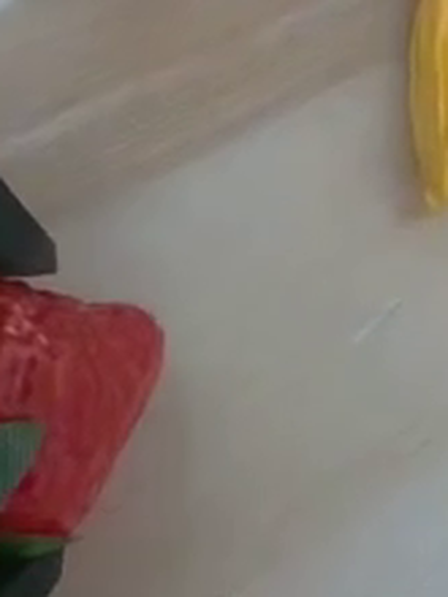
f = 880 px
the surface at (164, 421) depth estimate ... 11.4 cm
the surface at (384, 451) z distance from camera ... 11.3 cm
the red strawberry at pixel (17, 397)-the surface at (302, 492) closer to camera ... the red strawberry at pixel (17, 397)
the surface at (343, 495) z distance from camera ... 11.1 cm
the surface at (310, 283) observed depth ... 12.0 cm
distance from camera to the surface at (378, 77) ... 12.9 cm
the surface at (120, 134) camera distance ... 12.7 cm
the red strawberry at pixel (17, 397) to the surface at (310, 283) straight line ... 4.6 cm
